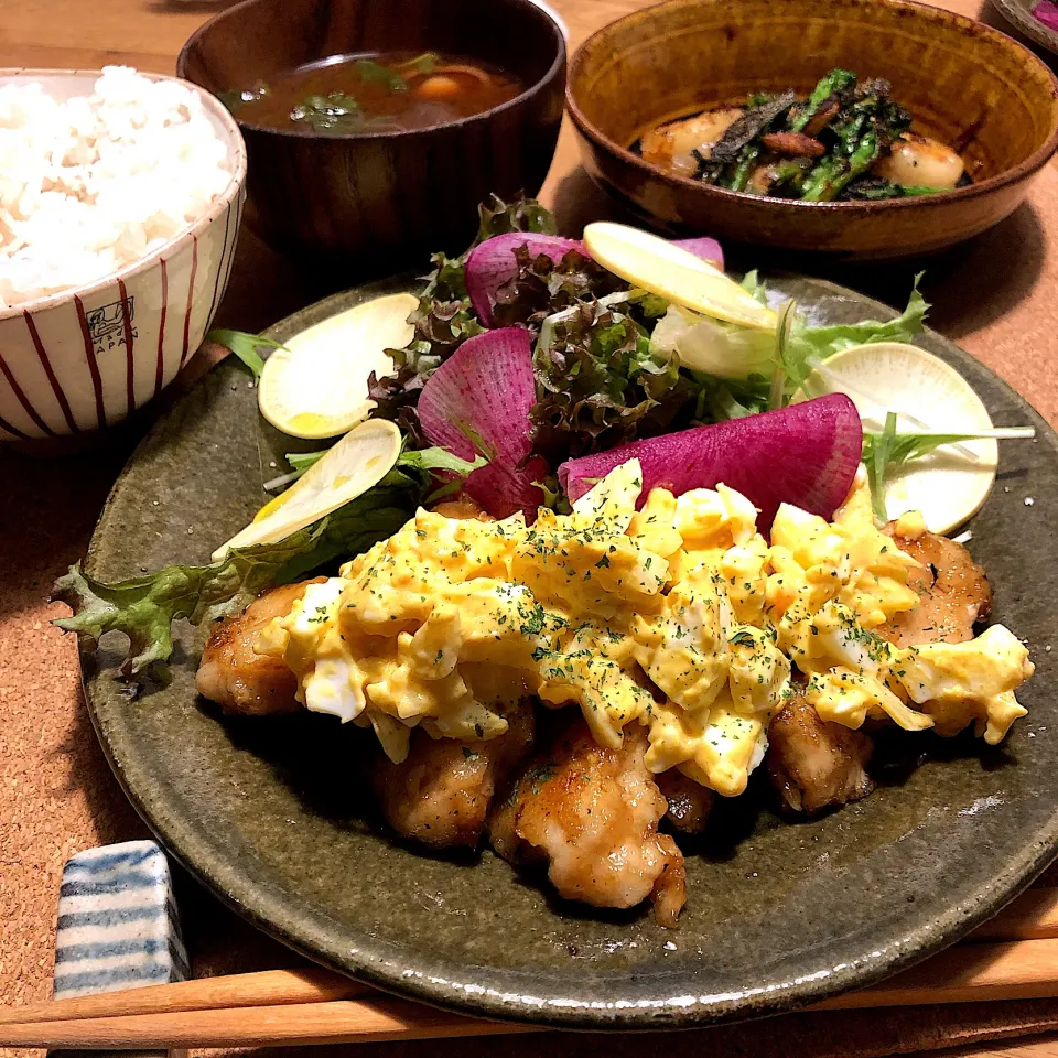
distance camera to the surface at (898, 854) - 31.1 centimeters
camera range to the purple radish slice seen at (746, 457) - 37.3 centimeters
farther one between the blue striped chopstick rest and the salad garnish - the salad garnish
